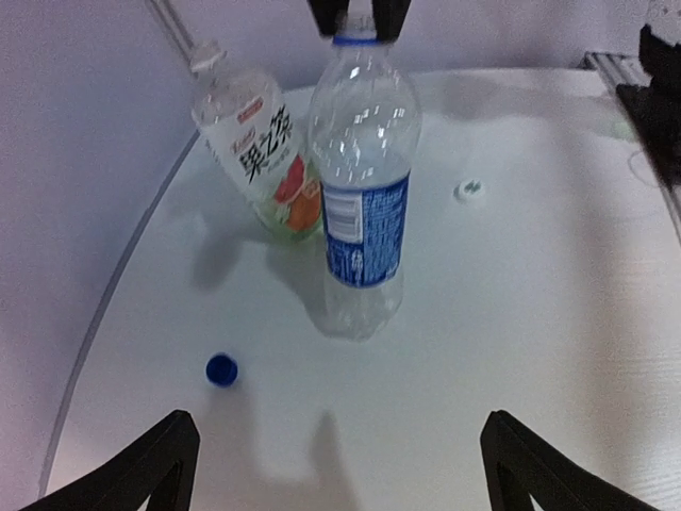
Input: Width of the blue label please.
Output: I'd put it at 1.9 in.
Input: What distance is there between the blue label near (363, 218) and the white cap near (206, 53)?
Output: ~7.3 in
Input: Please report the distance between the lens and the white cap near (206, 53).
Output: Around 9.6 in.
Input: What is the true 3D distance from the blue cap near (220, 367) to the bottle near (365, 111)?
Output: Approximately 10.6 in.
